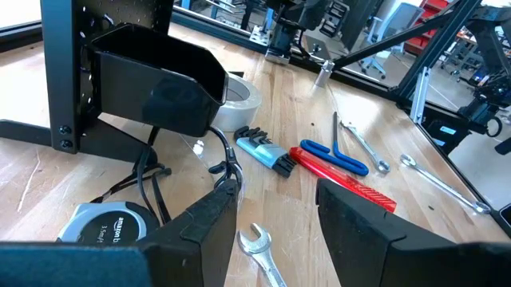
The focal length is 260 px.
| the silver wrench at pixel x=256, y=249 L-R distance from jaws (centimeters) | left: 1.1 |
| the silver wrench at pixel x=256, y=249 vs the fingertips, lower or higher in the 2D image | lower |
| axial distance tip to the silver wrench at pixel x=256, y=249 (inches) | 3.0 |
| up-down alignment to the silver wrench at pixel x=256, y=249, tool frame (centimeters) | down: 10.0 |
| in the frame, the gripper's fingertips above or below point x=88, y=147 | below |
